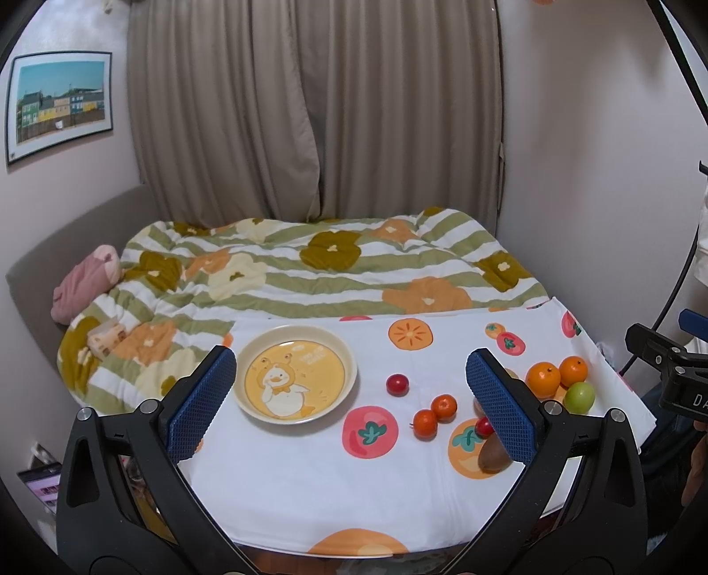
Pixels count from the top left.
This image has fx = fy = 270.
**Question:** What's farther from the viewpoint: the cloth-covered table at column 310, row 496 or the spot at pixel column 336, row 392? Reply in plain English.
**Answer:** The spot at pixel column 336, row 392 is farther.

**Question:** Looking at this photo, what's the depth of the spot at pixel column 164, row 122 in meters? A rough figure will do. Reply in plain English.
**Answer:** It's about 1.11 m away.

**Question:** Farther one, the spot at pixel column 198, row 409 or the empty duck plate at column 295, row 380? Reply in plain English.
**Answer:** The empty duck plate at column 295, row 380, I'd say.

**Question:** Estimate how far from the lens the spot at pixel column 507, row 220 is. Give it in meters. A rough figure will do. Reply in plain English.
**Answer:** Maybe 1.34 m.

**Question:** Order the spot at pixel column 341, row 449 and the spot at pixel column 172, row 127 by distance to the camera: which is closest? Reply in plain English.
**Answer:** The closer one is the spot at pixel column 341, row 449.

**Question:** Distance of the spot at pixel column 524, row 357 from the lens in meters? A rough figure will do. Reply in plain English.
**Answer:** I'd say 0.40 m.

